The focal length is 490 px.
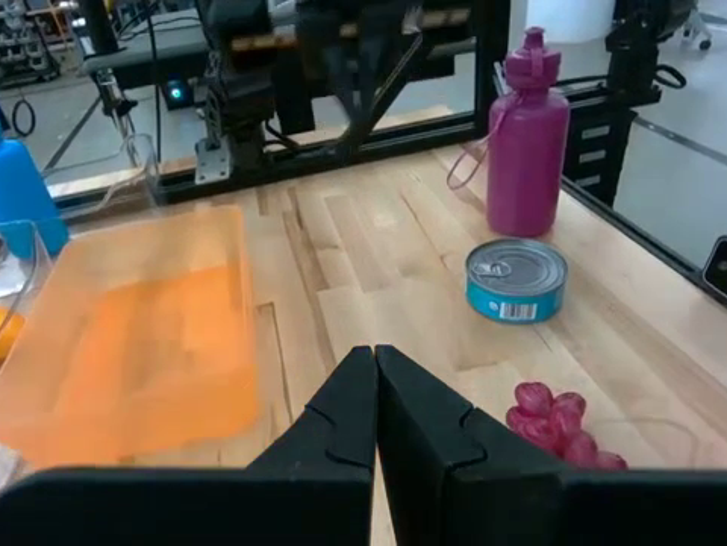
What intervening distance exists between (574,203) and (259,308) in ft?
1.227

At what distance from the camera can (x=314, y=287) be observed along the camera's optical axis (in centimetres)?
49.5

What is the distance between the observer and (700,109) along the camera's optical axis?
9.639ft

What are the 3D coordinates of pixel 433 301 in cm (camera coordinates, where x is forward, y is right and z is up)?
(46.0, 6.4, -2.6)

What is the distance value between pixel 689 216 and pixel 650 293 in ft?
6.529

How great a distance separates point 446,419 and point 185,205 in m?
0.679

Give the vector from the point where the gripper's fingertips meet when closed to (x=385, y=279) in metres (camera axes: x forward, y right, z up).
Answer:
(0.383, 0.018, 0.013)

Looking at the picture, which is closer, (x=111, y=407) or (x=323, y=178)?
(x=111, y=407)

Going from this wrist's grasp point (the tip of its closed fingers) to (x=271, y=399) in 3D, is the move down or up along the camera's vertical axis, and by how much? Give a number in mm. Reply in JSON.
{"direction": "down", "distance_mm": 80}

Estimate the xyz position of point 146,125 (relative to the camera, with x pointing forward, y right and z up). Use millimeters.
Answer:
(1051, -480, 326)

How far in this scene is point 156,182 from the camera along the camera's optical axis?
59.1 centimetres

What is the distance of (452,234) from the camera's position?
549 mm

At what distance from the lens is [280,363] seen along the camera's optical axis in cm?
41.3

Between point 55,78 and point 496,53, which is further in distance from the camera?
point 55,78

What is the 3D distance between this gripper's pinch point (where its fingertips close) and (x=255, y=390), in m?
0.264

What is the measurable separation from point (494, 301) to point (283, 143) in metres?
0.460

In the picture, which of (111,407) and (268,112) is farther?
(268,112)

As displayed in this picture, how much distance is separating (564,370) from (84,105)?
5212mm

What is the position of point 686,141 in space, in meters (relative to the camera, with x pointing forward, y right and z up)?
(2.639, 1.666, 0.677)

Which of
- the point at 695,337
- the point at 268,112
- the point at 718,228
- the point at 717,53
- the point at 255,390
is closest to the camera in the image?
the point at 255,390

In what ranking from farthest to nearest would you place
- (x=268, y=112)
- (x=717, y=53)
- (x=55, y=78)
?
(x=55, y=78) > (x=717, y=53) > (x=268, y=112)

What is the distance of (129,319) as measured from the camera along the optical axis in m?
0.482

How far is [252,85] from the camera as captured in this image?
0.631 meters

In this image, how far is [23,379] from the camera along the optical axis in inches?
14.11

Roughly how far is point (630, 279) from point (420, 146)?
0.381 meters

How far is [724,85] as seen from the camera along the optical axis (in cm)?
317.9

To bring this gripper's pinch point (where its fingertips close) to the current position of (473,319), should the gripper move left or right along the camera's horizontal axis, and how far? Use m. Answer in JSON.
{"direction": "right", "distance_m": 0.092}
